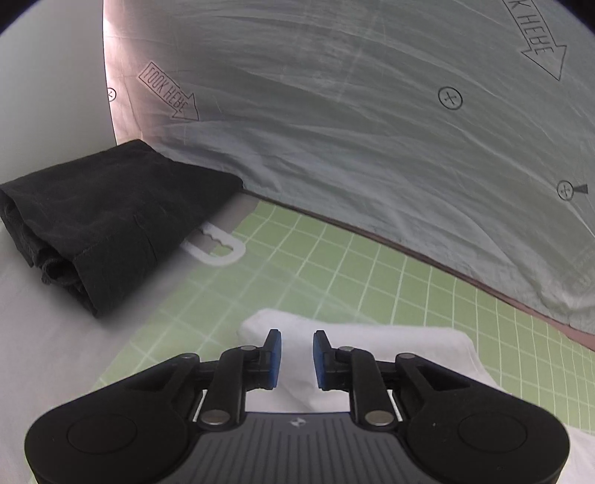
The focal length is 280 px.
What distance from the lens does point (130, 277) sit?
9.52 inches

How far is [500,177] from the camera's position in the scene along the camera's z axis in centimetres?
25.8

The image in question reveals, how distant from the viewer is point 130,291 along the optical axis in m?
0.247

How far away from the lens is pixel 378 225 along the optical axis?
367mm

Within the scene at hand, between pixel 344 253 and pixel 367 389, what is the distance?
0.283m

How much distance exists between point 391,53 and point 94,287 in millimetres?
382

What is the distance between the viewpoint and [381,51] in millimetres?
224

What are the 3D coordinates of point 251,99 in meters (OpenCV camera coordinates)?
(-0.062, -0.238, 0.334)

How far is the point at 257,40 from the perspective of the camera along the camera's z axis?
0.258 metres

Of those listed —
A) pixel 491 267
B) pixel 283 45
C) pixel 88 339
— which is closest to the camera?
pixel 88 339

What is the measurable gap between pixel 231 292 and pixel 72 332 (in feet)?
0.613

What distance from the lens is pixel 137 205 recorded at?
0.895 ft

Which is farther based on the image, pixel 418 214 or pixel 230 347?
pixel 418 214

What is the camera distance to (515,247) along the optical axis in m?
0.294

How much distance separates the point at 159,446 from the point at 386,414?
0.054 metres

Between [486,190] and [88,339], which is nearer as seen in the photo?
[88,339]

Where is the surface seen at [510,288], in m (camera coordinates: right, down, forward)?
(0.312, 0.027, 0.316)

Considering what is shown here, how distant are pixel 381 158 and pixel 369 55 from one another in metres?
0.137

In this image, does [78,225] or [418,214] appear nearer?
[78,225]

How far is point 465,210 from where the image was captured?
1.022 ft

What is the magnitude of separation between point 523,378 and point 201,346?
1.225 ft

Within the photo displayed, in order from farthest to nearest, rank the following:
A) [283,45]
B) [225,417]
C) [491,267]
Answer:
[491,267]
[283,45]
[225,417]

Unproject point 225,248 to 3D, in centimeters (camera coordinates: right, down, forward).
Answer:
(-8.5, -2.6, 33.1)
